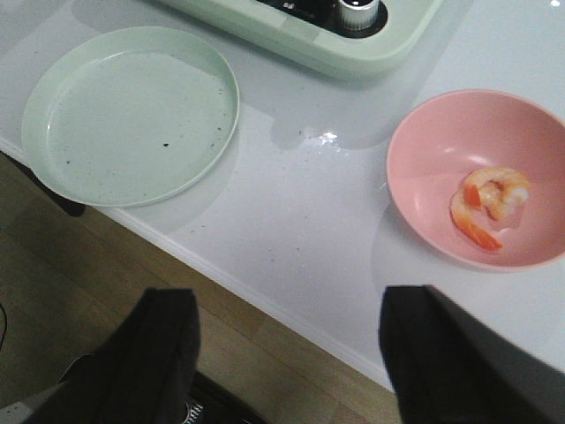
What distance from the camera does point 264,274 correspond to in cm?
32.8

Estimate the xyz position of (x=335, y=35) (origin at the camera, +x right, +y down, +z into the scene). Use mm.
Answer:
(44, -130, 344)

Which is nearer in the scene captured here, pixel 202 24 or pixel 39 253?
pixel 202 24

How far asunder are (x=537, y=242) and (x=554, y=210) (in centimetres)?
2.7

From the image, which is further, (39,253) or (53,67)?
(39,253)

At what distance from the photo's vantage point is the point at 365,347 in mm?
303

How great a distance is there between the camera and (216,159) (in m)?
0.346

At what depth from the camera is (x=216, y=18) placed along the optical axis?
386 millimetres

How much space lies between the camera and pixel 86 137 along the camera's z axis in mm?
382

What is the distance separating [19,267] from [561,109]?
127.8cm

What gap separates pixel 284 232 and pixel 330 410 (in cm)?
79.6

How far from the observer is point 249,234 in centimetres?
34.1

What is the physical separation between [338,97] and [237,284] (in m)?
0.190

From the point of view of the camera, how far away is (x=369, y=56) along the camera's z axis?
1.101ft

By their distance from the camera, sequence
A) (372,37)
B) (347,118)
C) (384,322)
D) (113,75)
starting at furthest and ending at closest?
1. (113,75)
2. (347,118)
3. (372,37)
4. (384,322)

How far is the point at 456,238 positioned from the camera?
32.5 cm

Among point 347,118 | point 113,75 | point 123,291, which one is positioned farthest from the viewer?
point 123,291

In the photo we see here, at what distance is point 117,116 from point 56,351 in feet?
3.043

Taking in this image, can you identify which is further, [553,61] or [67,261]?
[67,261]

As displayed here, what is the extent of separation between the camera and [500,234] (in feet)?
1.054

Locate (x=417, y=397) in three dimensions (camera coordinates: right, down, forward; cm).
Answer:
(2.8, 4.0, 8.9)

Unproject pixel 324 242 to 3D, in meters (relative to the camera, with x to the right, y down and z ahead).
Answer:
(0.035, 0.032, 0.337)

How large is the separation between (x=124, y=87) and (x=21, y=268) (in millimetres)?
1006
